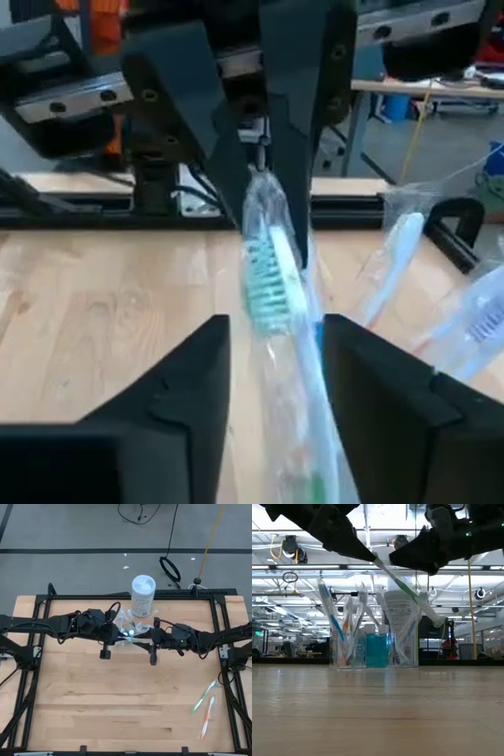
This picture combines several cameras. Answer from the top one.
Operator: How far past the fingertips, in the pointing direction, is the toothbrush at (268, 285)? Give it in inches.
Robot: ~0.7 inches
